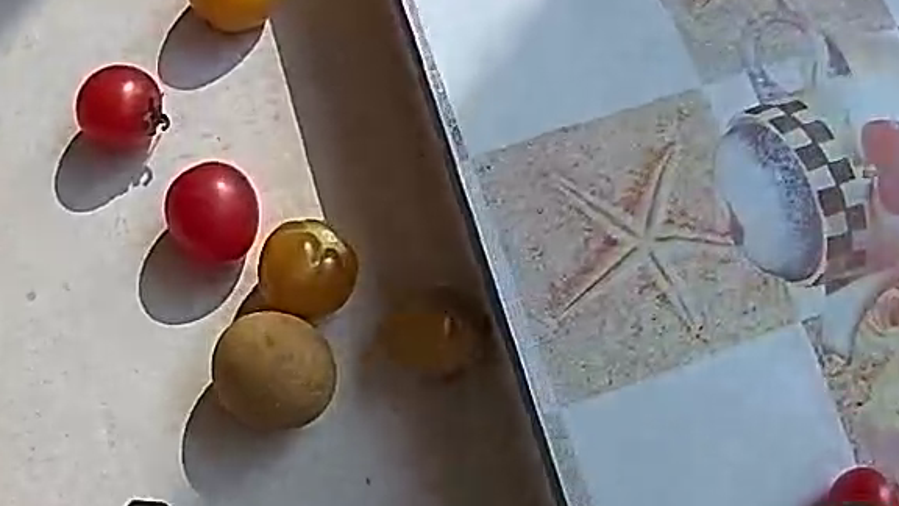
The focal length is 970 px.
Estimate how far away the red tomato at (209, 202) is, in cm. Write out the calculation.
True size ≈ 2.4 cm
Opposite edges: (204, 162), (219, 264)
Size in the image = √((219 - 204)² + (264 - 162)²) = 103 px
Depth = focal length · true size / size in the image = 970 · 2.4 / 103 = 22.6 cm
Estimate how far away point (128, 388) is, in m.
0.22
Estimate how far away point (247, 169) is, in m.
0.24
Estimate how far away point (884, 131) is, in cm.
24.5
